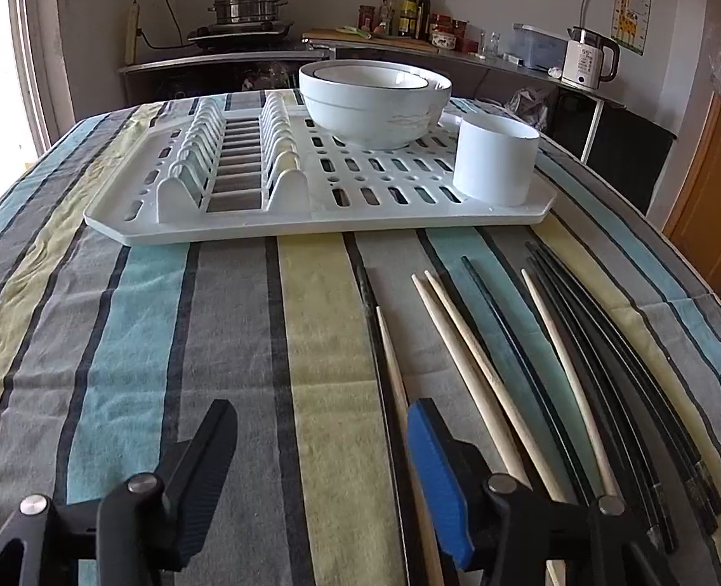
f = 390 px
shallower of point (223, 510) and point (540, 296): Point (223, 510).
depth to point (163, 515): 7 centimetres.
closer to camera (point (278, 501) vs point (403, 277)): Point (278, 501).
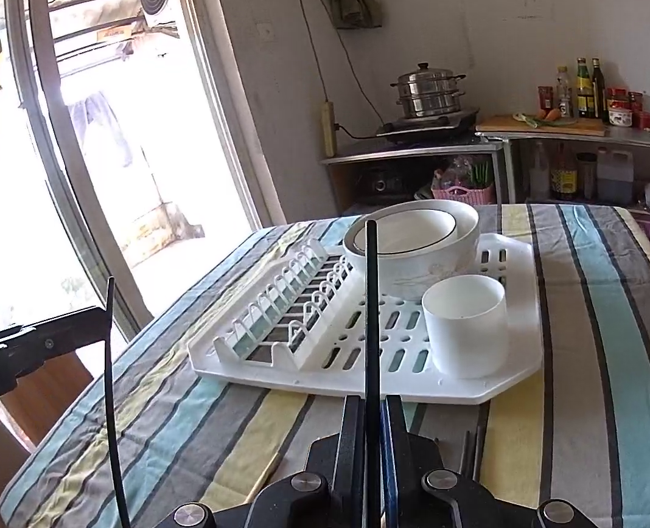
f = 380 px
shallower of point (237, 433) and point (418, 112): Point (237, 433).
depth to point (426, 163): 147 centimetres.
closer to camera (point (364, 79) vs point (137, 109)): Point (364, 79).
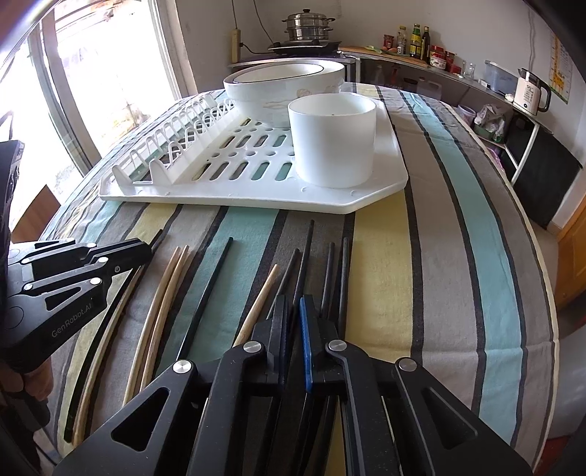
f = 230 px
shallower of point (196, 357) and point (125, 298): Point (196, 357).
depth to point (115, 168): 20 centimetres.
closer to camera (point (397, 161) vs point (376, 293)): Point (376, 293).
